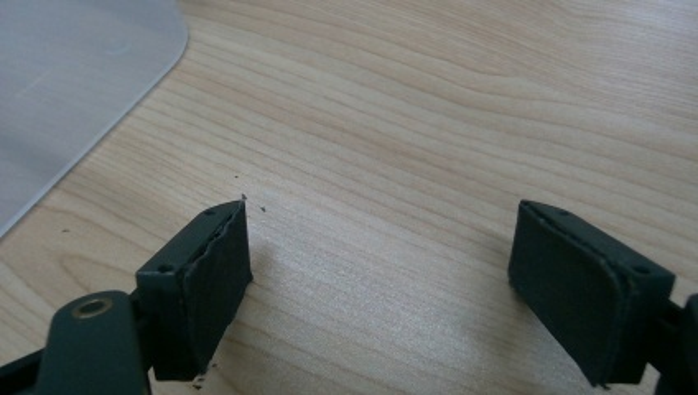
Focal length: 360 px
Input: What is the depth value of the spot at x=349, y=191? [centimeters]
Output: ~11.6 centimeters
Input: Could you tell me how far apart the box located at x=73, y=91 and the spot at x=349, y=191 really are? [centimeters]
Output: ~11.2 centimeters
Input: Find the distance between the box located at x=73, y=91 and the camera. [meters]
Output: ~0.134 meters
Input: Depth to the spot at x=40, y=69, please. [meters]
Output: ~0.138 meters
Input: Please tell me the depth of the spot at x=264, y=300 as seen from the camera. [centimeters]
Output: ~10.0 centimeters
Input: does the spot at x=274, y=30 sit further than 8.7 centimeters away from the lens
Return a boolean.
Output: True
